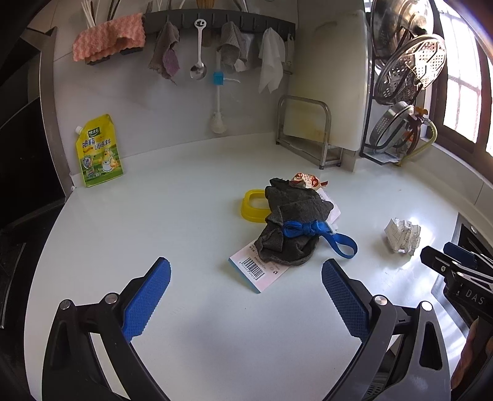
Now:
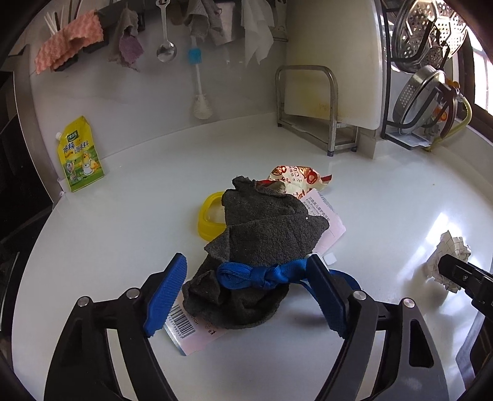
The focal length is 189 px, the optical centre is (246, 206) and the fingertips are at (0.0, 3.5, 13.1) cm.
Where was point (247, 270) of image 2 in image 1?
[300, 224]
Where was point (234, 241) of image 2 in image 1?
[284, 214]
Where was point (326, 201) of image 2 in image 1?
[328, 195]
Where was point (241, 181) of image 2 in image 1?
[277, 181]
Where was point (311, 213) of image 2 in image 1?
[323, 199]
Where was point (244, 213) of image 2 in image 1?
[285, 199]
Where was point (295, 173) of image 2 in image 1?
[307, 178]
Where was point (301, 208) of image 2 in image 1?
[318, 196]
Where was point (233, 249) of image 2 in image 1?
[284, 218]
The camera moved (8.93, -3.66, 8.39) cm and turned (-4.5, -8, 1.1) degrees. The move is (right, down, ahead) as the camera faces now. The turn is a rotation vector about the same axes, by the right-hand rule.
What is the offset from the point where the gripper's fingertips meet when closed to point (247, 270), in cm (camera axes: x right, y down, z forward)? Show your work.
In image 1: (300, 224)
Lens distortion: small
Without the rotation = (300, 224) rotated by (4.5, 8, -1.1) degrees = (330, 208)
Parallax in x = 330 - 247 = 83 px
Pixels from centre = 330 - 246 = 84 px
Depth = (focal length * move right - pixels from centre * move ahead) / parallax = (189 * 8.93 - 84 * 8.39) / 83 = (1687.77 - 704.76) / 83 = 983.01 / 83 = 11.8 cm
Right of the camera: about 0.1 cm
Down from the camera: about 4.2 cm
From the fingertips = (right, down, depth) - fingertips = (0.1, 4.2, 11.8) - (0.0, 3.5, 13.1) = (0.1, 0.7, -1.3) cm
If I closed now, would that point be between the fingertips? yes
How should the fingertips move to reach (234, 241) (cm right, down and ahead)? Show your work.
In image 1: (284, 214)
Lens distortion: small
Without the rotation = (284, 214) rotated by (4.5, 8, -1.1) degrees = (312, 198)
Parallax in x = 312 - 234 = 78 px
Pixels from centre = 312 - 246 = 66 px
Depth = (focal length * move right - pixels from centre * move ahead) / parallax = (189 * 8.93 - 66 * 8.39) / 78 = (1687.77 - 553.74) / 78 = 1134.03 / 78 = 14.5 cm
Right of the camera = (x - centre x) * depth / focal length = (234 - 246) * 14.5 / 189 = -0.9 cm
Down from the camera = (y - centre y) * depth / focal length = (241 - 206) * 14.5 / 189 = 2.7 cm
From the fingertips = (right, down, depth) - fingertips = (-0.9, 2.7, 14.5) - (0.0, 3.5, 13.1) = (-0.9, -0.8, 1.4) cm
If I closed now, would that point be between the fingertips? no
